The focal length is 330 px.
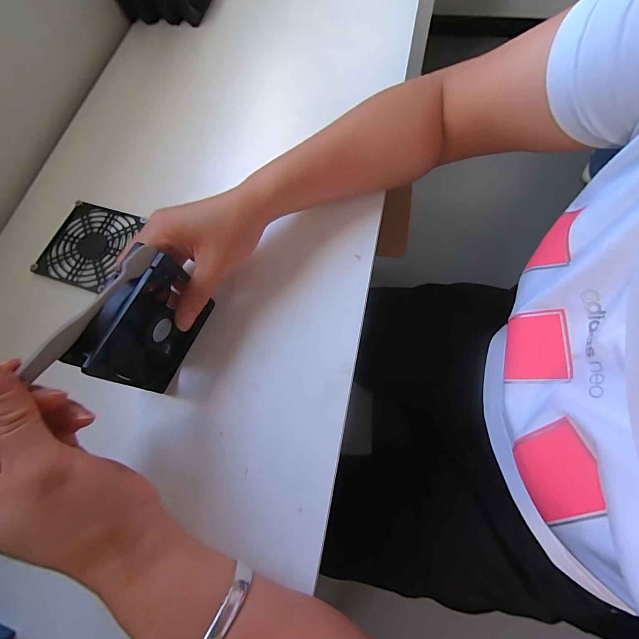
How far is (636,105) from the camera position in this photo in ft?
0.656

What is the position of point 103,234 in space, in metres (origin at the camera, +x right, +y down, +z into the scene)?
(-0.224, -0.088, 0.341)

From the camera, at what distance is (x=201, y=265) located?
0.254 meters

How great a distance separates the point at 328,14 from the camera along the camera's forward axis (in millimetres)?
446

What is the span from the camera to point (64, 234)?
34.3 cm

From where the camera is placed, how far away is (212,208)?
9.94 inches

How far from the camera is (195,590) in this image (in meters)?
0.177

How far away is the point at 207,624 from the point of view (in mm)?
171

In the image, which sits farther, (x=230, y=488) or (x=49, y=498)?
(x=230, y=488)

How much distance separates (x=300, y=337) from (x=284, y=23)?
44.8 centimetres

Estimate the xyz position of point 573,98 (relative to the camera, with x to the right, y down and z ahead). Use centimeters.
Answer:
(17.1, -14.8, 22.0)

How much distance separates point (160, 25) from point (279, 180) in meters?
0.407

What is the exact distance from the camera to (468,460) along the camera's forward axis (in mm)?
402

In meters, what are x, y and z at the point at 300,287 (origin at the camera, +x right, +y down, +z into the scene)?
(-0.018, -0.030, 0.310)

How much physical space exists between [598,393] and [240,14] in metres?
0.611

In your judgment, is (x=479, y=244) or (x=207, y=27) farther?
(x=479, y=244)

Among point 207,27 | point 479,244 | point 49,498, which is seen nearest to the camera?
point 49,498

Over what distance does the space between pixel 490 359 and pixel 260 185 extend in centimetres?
33.3

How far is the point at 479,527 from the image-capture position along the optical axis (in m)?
0.381

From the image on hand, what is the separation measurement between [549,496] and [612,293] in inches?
5.69

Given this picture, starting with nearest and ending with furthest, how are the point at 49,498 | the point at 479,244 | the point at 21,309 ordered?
the point at 49,498 → the point at 21,309 → the point at 479,244

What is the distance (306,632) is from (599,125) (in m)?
0.372
